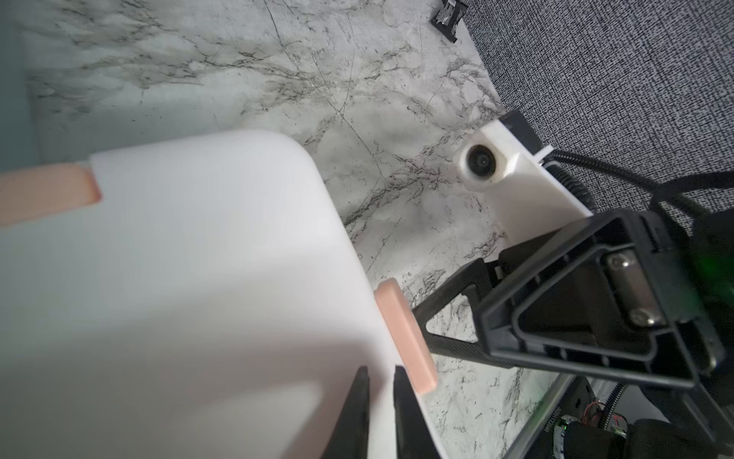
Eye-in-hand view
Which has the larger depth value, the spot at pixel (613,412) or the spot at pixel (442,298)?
the spot at pixel (613,412)

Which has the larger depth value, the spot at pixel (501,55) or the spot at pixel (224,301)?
the spot at pixel (501,55)

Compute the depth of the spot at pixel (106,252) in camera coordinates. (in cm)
7.4 cm

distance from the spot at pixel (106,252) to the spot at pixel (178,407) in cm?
4.8 cm

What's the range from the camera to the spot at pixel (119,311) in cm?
7.4 cm

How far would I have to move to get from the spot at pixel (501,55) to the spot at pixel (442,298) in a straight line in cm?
60.2 cm

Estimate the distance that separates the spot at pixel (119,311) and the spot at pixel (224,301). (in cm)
2.7 cm

